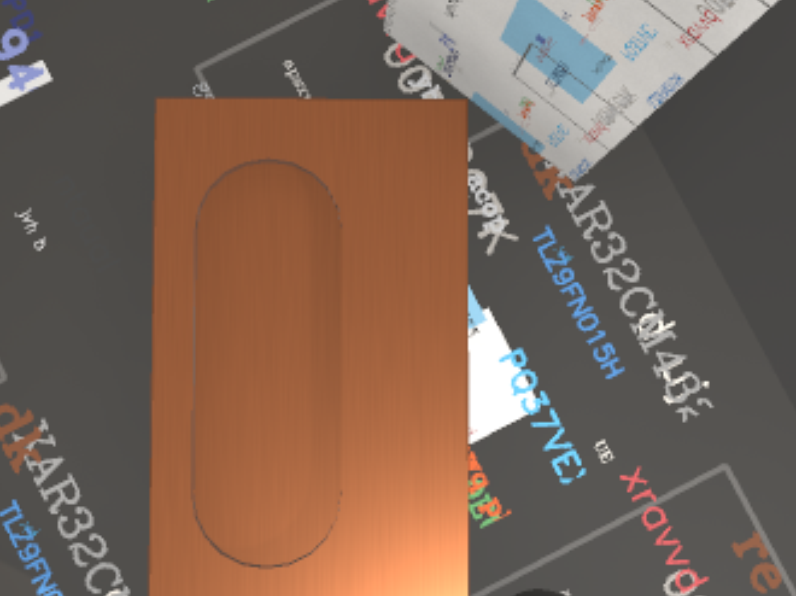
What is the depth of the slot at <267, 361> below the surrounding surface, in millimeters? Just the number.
5
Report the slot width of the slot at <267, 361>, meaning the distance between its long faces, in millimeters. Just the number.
39
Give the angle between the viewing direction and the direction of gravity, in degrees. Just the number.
7
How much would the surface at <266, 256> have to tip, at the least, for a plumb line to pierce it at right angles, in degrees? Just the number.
0
